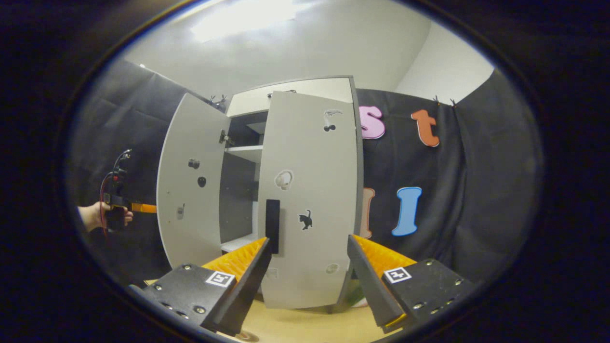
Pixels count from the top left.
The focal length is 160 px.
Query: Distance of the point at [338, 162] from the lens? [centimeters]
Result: The depth is 41.7 cm.
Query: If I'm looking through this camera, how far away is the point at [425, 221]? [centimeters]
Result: I'd estimate 62.0 cm.
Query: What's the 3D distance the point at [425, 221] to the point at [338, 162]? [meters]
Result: Straight line: 0.703 m.
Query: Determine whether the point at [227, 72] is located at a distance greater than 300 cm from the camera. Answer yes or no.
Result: no
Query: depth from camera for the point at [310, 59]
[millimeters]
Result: Around 1505 mm.
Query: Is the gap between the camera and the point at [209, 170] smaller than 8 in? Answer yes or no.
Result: no
